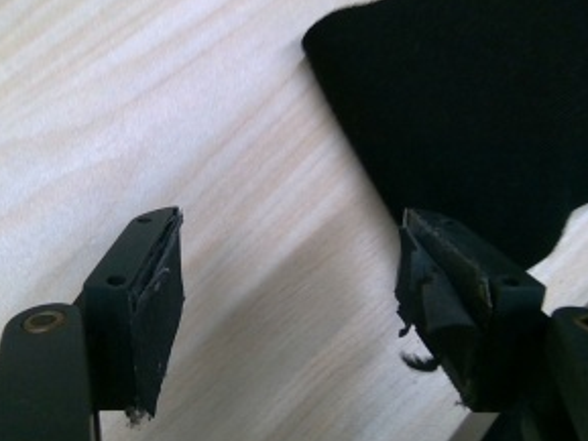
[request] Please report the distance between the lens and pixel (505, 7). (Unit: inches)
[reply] 5.6
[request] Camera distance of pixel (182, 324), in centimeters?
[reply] 11.9
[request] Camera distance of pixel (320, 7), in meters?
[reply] 0.138
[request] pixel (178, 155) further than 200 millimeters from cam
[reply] nope
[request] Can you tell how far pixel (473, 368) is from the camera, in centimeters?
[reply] 7.5
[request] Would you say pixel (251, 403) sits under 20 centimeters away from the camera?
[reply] yep
